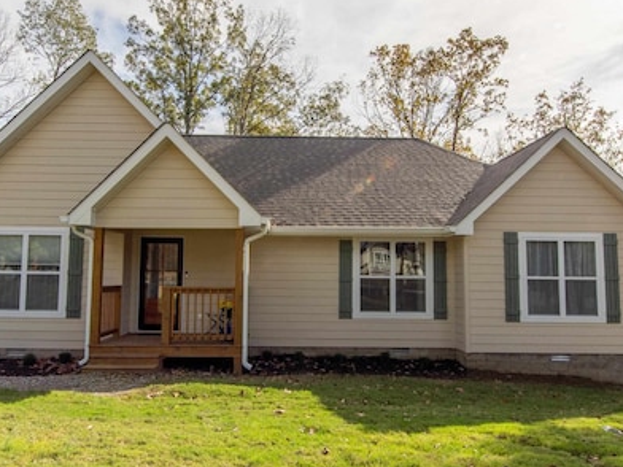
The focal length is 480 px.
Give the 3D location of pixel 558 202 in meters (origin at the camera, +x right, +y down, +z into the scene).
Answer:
(4.89, -0.61, 9.89)

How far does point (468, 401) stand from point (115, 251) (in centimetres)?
757

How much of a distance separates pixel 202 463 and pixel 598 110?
74.6 ft

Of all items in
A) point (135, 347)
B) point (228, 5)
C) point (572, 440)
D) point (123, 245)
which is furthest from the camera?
point (228, 5)

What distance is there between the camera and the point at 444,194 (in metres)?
11.4

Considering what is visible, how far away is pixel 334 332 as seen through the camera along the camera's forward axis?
1015cm

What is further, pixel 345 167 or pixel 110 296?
pixel 345 167

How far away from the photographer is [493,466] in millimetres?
4551

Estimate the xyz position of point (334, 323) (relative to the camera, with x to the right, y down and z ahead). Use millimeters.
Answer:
(464, 1890, 10162)

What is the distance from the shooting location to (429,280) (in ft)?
33.9

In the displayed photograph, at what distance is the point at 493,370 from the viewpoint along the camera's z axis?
9.61 meters

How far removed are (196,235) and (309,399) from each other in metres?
5.08

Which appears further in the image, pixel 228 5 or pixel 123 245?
pixel 228 5

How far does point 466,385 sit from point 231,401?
4266 mm

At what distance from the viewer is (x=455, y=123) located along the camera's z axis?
24.0 m

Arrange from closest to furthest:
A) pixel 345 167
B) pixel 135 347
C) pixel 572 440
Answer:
pixel 572 440 < pixel 135 347 < pixel 345 167

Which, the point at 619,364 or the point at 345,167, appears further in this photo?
the point at 345,167

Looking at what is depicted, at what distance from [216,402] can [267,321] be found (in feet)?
11.9

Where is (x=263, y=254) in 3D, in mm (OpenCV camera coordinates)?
(-1055, 460, 10272)

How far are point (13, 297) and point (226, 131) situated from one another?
17814 mm

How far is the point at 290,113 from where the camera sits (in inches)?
1054

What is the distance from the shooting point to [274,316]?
10172 mm

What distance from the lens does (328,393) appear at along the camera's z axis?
24.4ft
